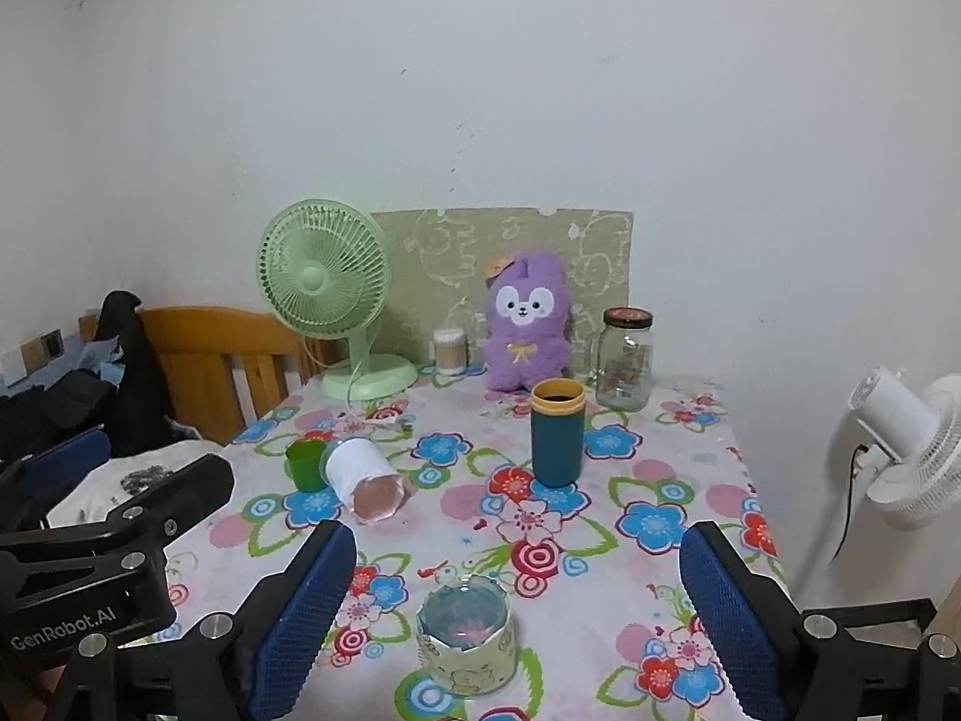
Q1. Suppose the robot picks up the cup, then the green fan. Which way does its hand move between the picks, left or right?
[A] left
[B] right
A1. A

Q2. To push the green fan closer to the cup, which way in the camera image should the gripper shove it, right or left?
[A] right
[B] left
A2. A

